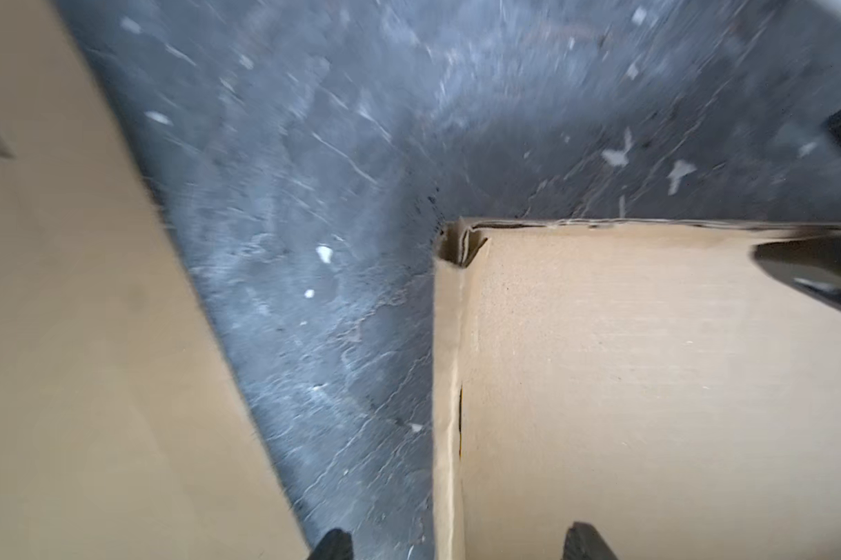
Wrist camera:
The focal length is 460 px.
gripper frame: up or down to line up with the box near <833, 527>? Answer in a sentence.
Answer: In the end effector's frame, pointing straight at the box near <833, 527> requires the gripper to move down.
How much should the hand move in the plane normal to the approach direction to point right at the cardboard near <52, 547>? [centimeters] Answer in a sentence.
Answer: Aligning the claw with the cardboard near <52, 547> in the gripper frame takes 18.1 centimeters to the left and 10.3 centimeters down.
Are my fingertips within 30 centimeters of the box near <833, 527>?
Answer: Yep
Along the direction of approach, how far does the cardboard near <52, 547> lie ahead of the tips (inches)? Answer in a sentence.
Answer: The cardboard near <52, 547> lies ahead of the gripper tips, along the gripper axis, by 3.1 inches.
